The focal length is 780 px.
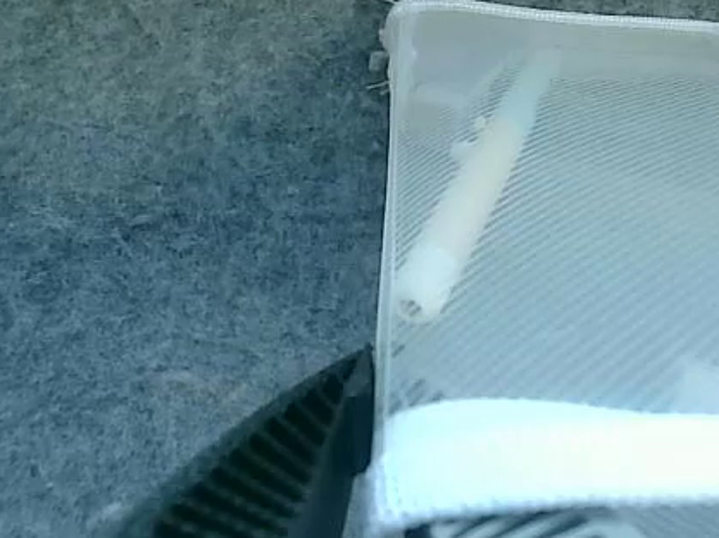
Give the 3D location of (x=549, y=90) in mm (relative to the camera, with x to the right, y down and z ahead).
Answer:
(63, -59, 255)

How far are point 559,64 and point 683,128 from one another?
0.046 meters

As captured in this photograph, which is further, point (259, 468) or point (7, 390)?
point (7, 390)

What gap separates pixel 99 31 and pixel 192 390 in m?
0.130

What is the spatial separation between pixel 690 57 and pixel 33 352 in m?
0.237

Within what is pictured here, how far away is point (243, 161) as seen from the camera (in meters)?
0.262

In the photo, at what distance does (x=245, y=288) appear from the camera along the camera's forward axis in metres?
0.251

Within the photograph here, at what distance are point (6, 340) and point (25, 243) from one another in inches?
1.23

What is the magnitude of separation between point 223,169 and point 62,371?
0.265 ft

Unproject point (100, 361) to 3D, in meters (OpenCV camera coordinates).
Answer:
(-0.080, 0.028, 0.246)

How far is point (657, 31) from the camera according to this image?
0.267 metres

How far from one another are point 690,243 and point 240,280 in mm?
139

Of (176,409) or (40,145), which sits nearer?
(176,409)

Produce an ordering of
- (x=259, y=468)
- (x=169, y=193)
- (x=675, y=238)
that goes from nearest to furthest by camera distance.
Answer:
(x=259, y=468) < (x=675, y=238) < (x=169, y=193)

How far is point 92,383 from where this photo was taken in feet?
0.802

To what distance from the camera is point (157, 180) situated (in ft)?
0.857

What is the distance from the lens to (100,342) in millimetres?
248

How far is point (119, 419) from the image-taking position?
24.1 centimetres

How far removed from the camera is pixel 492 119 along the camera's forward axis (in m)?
0.248

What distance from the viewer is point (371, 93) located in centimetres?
26.7

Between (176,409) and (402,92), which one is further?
(402,92)

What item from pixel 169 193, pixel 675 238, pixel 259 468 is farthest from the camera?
pixel 169 193

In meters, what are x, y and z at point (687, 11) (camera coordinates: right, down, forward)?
(0.117, -0.092, 0.273)
